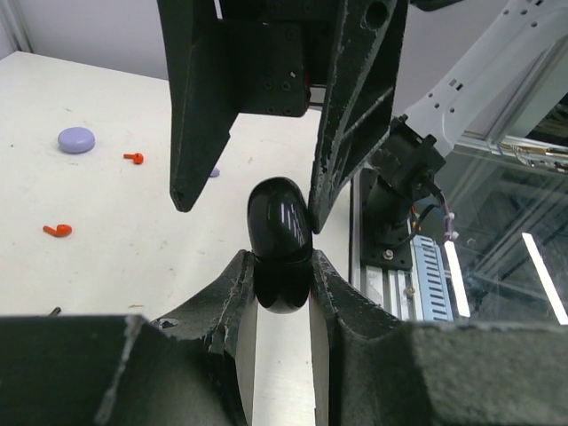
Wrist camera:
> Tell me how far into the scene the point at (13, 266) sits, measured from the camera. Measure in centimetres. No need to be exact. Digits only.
39
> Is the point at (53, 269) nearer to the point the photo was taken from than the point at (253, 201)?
No
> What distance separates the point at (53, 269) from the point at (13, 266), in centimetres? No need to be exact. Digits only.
4
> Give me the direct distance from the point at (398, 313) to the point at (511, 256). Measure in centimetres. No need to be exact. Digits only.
24
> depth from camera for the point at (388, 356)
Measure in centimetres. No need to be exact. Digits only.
4
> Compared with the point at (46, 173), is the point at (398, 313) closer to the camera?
Yes
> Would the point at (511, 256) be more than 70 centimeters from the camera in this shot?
No
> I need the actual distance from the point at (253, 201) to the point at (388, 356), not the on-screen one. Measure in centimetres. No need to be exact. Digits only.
9
